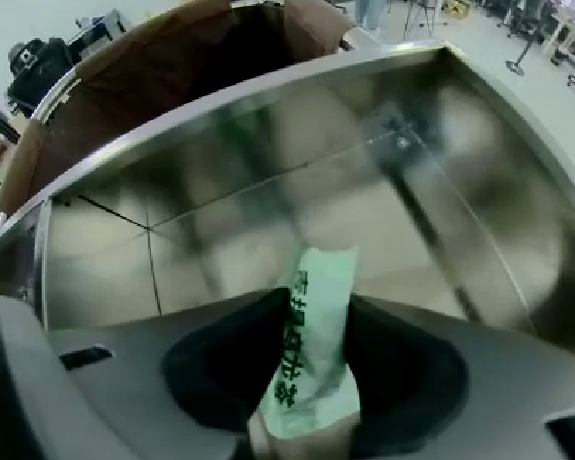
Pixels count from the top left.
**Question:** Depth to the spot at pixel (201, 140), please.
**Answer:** 8.9 cm

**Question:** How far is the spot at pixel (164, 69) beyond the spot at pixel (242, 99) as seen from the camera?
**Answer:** 18.6 cm

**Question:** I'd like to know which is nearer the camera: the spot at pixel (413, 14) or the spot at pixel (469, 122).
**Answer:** the spot at pixel (469, 122)

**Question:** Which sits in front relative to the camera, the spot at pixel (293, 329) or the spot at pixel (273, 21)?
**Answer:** the spot at pixel (293, 329)

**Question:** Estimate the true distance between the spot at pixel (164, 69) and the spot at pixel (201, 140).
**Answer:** 31.6 cm

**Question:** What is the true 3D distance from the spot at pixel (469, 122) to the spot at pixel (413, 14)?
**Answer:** 307.2 cm

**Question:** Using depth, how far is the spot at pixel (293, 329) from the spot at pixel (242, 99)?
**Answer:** 10.9 cm

